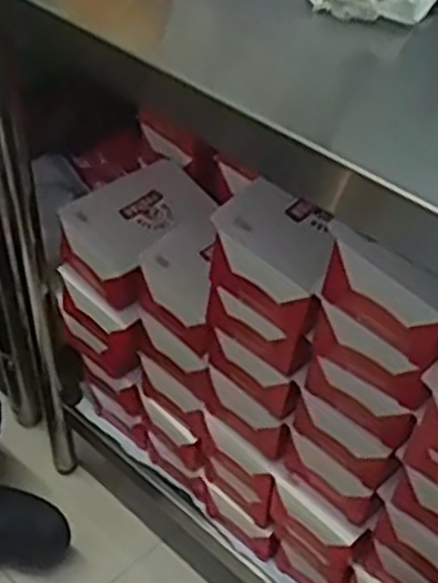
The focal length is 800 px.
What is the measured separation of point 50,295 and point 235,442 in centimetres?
32.5

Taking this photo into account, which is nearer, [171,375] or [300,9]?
[300,9]

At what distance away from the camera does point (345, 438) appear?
0.77 metres

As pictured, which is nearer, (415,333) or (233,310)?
(415,333)

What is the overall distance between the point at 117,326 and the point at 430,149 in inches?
19.28

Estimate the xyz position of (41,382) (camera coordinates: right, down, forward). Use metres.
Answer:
(-0.262, 0.136, 1.181)

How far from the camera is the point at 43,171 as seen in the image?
1363 mm

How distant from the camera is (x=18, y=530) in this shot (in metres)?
1.13

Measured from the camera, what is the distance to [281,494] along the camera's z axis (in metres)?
0.87

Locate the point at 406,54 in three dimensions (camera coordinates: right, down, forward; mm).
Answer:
(145, -181, 646)

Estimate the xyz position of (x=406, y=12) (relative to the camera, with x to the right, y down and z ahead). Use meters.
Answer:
(0.143, -0.211, 0.643)

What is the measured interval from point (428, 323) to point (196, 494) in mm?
535

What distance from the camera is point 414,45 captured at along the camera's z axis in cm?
65.2

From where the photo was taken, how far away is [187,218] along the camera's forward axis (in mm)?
975

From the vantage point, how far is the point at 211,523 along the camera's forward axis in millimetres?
1026

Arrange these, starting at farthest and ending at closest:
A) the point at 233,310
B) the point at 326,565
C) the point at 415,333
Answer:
the point at 326,565 > the point at 233,310 > the point at 415,333

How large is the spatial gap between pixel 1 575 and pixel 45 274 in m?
0.46

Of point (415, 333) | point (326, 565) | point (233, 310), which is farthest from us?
point (326, 565)

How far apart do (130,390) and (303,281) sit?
42.3 centimetres

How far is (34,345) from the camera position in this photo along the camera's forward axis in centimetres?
115.2

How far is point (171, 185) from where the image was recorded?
1.01 m

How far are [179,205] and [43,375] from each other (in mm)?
358

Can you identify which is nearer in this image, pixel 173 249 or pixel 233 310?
pixel 233 310
